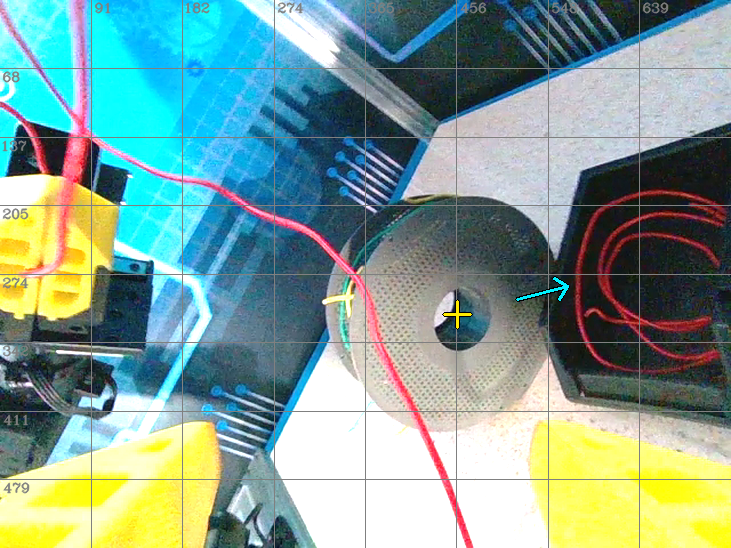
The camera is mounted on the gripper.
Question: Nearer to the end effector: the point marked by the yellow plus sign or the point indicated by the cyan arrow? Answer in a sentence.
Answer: Looking at the point indicated by the cyan arrow and the point marked by the yellow plus sign, the one closer to the robot's fingers is the point indicated by the cyan arrow.

